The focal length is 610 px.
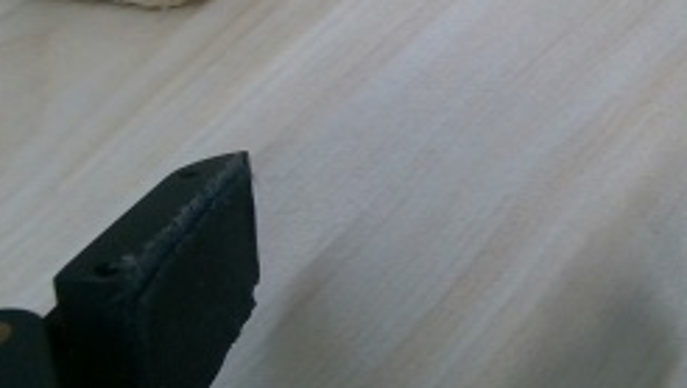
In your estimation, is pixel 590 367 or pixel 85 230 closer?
pixel 590 367

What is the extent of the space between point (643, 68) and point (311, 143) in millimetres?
76

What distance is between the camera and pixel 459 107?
5.10 inches

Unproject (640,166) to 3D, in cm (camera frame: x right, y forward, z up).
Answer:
(6.2, 11.9, 0.6)

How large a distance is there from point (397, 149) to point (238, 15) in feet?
0.171

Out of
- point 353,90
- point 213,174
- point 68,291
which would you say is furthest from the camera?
point 353,90

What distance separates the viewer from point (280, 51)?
141 mm

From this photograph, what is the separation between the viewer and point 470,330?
0.113m

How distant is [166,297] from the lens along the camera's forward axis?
0.073 meters

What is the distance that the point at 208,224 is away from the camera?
8.3 centimetres

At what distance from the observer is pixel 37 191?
136mm

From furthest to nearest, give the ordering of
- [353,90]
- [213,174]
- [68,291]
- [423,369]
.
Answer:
[353,90], [423,369], [213,174], [68,291]

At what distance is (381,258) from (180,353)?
5.2 cm

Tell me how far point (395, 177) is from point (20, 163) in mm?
79

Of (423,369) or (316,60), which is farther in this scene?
(316,60)

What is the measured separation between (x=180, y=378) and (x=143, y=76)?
86mm

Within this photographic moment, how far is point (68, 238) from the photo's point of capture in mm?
131

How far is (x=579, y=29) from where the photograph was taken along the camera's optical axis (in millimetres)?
133

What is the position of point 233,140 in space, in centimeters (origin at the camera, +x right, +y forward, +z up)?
(-2.3, 13.4, 1.2)

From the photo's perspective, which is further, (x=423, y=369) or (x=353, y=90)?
(x=353, y=90)

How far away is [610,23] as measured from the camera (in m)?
0.132

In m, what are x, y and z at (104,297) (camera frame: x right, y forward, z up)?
(-0.024, 0.067, -0.010)

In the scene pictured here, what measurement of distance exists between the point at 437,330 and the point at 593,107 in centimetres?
5.9
